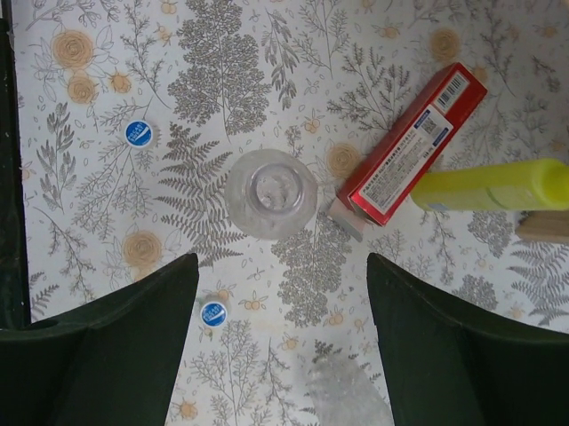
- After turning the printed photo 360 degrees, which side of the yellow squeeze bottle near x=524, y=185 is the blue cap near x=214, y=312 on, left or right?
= left
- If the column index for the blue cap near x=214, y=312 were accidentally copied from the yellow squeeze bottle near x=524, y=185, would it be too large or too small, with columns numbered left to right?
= too large
